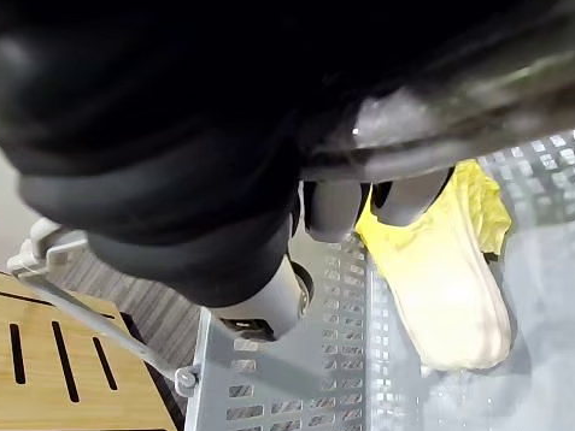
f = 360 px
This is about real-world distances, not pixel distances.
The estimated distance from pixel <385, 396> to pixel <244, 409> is 5.9 inches.
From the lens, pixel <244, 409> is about 8.3 inches away.
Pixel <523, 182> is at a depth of 11.4 inches.
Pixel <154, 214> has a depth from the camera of 2.2 inches.
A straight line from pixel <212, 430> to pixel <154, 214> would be 7.1 inches long.
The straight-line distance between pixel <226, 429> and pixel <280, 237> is 6.8 inches.
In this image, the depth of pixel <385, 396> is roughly 12.1 inches.
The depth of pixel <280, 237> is 2.9 inches.
